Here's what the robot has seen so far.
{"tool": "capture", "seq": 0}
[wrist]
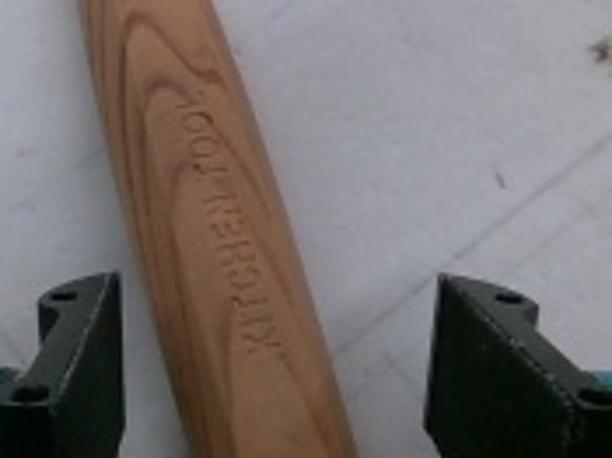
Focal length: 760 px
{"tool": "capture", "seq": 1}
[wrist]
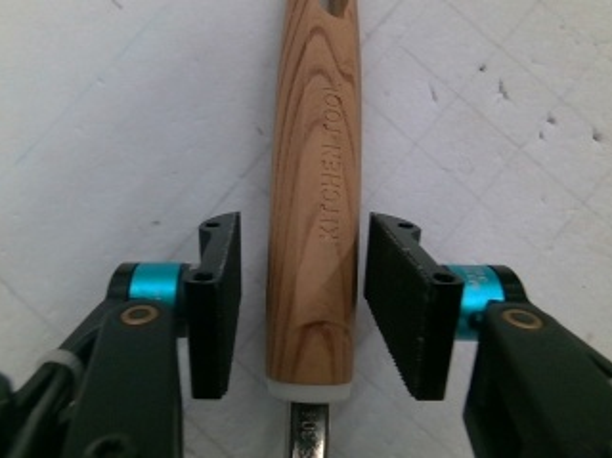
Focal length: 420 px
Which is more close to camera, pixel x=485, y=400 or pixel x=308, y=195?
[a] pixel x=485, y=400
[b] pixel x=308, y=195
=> [a]
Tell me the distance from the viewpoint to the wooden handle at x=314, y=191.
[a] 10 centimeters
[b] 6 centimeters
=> [a]
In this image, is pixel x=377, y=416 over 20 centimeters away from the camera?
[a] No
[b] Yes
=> [a]
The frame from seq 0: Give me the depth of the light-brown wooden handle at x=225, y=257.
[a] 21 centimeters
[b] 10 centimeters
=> [b]
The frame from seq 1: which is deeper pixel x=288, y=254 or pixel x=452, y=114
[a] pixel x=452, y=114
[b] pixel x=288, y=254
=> [a]
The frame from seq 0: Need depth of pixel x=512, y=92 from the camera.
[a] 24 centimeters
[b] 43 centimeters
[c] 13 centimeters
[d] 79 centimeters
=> [c]
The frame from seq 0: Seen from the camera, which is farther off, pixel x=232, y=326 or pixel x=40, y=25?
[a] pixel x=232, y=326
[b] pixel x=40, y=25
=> [b]
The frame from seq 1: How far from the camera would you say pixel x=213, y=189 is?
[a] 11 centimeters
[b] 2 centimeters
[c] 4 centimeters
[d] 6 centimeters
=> [a]
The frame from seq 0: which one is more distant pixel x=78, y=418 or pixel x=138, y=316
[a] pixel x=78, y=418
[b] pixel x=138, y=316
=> [b]
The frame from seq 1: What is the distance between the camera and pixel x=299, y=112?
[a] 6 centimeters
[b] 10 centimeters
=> [b]
